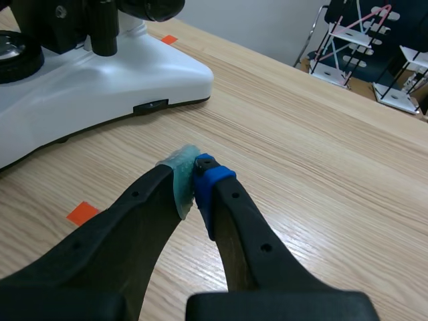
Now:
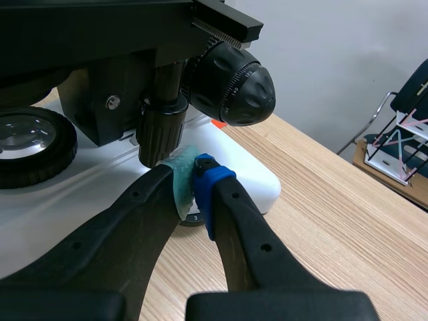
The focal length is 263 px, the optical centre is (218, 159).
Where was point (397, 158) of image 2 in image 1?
[335, 66]
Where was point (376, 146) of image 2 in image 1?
[317, 60]
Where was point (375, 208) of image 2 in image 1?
[297, 88]
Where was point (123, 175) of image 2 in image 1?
[85, 72]
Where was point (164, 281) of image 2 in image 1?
[137, 150]
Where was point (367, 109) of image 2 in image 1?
[303, 29]
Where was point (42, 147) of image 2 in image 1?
[17, 52]
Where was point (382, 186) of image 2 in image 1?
[304, 73]
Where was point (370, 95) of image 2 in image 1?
[306, 13]
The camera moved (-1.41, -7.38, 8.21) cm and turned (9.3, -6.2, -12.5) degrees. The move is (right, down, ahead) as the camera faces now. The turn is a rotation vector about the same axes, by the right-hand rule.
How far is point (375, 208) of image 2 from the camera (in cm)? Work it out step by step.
In image 1: (297, 88)
Lens distortion: small
With the camera's turn undone = (297, 88) rotated by (-9.3, 6.2, 12.5) degrees = (336, 152)
Parallax in y = 152 - 208 = -56 px
Pixels from centre = 152 - 159 = -7 px
Depth = (focal length * move down - pixels from centre * move ahead) / parallax = (263 * (-7.38) - (-7) * 8.21) / (-56) = (-1940.94 - (-57.47)) / (-56) = -1883.47 / (-56) = 33.6 cm
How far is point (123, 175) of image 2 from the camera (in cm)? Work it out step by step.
In image 1: (85, 72)
Lens distortion: small
With the camera's turn undone = (85, 72) rotated by (-9.3, 6.2, 12.5) degrees = (139, 99)
Parallax in y = 99 - 175 = -76 px
Pixels from centre = 99 - 159 = -60 px
Depth = (focal length * move down - pixels from centre * move ahead) / parallax = (263 * (-7.38) - (-60) * 8.21) / (-76) = (-1940.94 - (-492.6)) / (-76) = -1448.34 / (-76) = 19.1 cm
